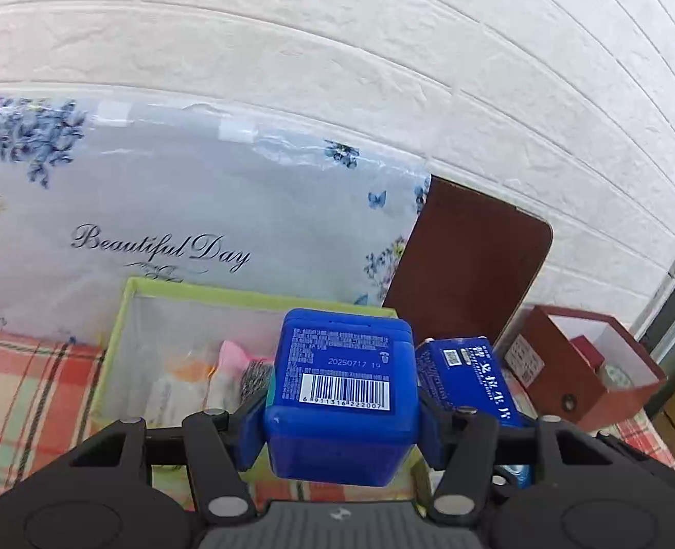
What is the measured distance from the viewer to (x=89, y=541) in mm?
41

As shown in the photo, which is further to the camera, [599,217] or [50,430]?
[599,217]

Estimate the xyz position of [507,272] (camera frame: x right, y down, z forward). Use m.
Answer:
(0.212, -0.005, 0.445)

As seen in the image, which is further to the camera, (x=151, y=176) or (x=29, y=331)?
(x=29, y=331)

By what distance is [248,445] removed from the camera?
102mm

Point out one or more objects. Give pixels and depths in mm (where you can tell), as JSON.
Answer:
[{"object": "plaid cloth", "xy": [1, 401]}, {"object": "light-green box", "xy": [124, 329], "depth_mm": 289}, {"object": "tablet carton", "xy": [469, 371], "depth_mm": 208}, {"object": "blue plastic container", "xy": [343, 396], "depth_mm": 114}]

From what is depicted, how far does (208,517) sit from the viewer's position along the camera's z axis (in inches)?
2.12

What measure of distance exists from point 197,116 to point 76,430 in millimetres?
291

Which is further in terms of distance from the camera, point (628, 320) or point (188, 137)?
point (628, 320)

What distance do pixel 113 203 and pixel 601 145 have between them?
56.0cm

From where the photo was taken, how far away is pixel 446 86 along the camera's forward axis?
12.77 inches

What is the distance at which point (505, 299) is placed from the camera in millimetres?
472

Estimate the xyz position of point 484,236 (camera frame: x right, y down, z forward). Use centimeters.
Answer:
(16.5, -4.5, 40.7)

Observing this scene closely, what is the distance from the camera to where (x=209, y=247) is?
0.332 m

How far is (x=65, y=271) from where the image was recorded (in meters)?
0.302

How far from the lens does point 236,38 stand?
0.262 metres

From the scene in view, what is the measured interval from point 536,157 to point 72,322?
1.804 ft

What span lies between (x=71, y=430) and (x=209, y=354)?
16.6 cm
